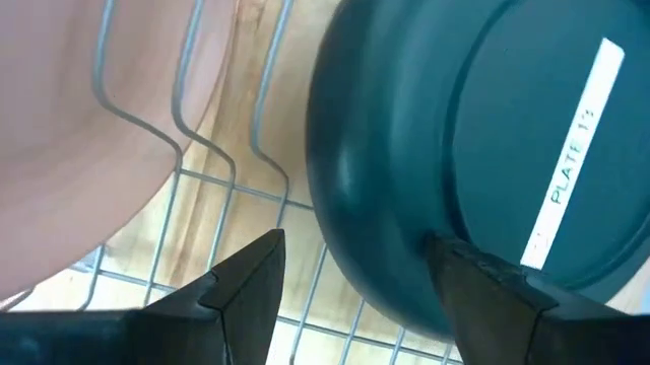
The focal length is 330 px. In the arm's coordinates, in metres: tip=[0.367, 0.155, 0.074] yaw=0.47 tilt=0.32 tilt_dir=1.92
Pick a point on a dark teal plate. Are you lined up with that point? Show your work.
Dark teal plate: at (450, 76)
Where the gripper would land: (356, 240)
Error right in the picture ≈ 0.029 m
Error up in the picture ≈ 0.053 m
Picture right, in the arm's axes = (cos(yaw), sin(yaw)) = (cos(0.47), sin(0.47)) = (0.892, 0.453)
Picture up, in the arm's axes = (-sin(yaw), cos(yaw)) = (-0.453, 0.892)
Move = error right × picture right + error up × picture up = 0.029 × (0.892, 0.453) + 0.053 × (-0.453, 0.892) = (0.002, 0.060) m
New position = tip + move = (0.367, 0.155) + (0.002, 0.060) = (0.369, 0.215) m
Length of the move = √(0.002² + 0.060²) = 0.060 m
Lined up (within 0.02 m)? 0.060 ≥ 0.02, so no
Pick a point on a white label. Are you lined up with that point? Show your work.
White label: at (610, 55)
Where the gripper would land: (356, 240)
Error right in the picture ≈ 0.096 m
Error up in the picture ≈ 0.067 m
Picture right, in the arm's axes = (cos(yaw), sin(yaw)) = (cos(0.47), sin(0.47)) = (0.892, 0.453)
Picture up, in the arm's axes = (-sin(yaw), cos(yaw)) = (-0.453, 0.892)
Move = error right × picture right + error up × picture up = 0.096 × (0.892, 0.453) + 0.067 × (-0.453, 0.892) = (0.055, 0.103) m
New position = tip + move = (0.367, 0.155) + (0.055, 0.103) = (0.422, 0.258) m
Length of the move = √(0.055² + 0.103²) = 0.117 m
Lined up (within 0.02 m)? 0.117 ≥ 0.02, so no
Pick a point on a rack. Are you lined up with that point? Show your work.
Rack: at (93, 269)
Where the gripper would land: (356, 240)
Error right in the picture ≈ -0.136 m
Error up in the picture ≈ -0.030 m
Picture right, in the arm's axes = (cos(yaw), sin(yaw)) = (cos(0.47), sin(0.47)) = (0.892, 0.453)
Picture up, in the arm's axes = (-sin(yaw), cos(yaw)) = (-0.453, 0.892)
Move = error right × picture right + error up × picture up = -0.136 × (0.892, 0.453) + (-0.030) × (-0.453, 0.892) = (-0.108, -0.088) m
New position = tip + move = (0.367, 0.155) + (-0.108, -0.088) = (0.259, 0.067) m
Length of the move = √((-0.108)² + (-0.088)²) = 0.139 m
Lined up (within 0.02 m)? 0.139 ≥ 0.02, so no
